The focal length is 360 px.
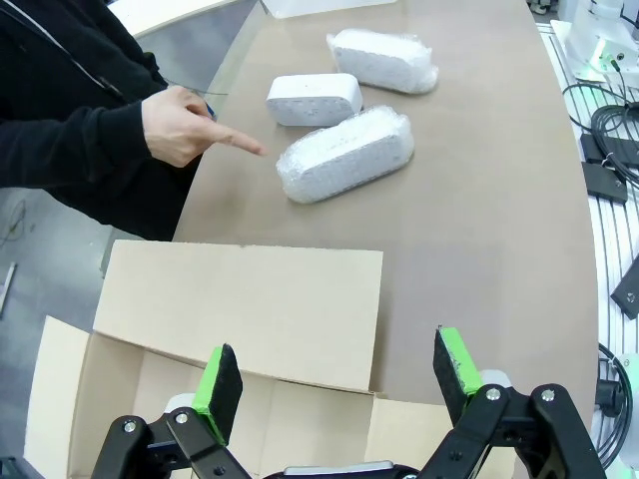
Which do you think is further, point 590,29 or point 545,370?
point 590,29

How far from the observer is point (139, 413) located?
43.0cm

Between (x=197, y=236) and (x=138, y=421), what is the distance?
0.459 m

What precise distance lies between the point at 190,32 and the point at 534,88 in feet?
9.957

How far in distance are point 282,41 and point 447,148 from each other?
0.437m

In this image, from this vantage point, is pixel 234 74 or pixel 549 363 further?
pixel 234 74

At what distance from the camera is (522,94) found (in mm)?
463

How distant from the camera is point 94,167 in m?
0.377

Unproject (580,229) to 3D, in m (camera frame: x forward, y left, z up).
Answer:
(0.368, -0.328, 0.018)

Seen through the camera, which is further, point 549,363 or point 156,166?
point 156,166

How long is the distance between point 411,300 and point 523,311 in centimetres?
13.3

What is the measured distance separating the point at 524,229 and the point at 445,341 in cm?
34.2

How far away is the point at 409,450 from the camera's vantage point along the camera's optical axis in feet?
0.783

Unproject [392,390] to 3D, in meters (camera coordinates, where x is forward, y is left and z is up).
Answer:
(0.367, -0.082, -0.161)

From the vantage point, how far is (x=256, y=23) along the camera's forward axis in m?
2.468

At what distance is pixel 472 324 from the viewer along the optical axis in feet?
1.215

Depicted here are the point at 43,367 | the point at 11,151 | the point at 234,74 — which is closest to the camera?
the point at 11,151

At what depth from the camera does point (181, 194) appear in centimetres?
78.2

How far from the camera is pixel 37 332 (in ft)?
6.014

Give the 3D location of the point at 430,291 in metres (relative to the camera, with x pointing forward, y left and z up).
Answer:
(0.399, -0.129, -0.056)

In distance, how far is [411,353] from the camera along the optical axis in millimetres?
378

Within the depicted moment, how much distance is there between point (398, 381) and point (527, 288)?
18.2 cm

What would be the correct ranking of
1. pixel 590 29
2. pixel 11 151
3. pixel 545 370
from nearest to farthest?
pixel 545 370 → pixel 11 151 → pixel 590 29
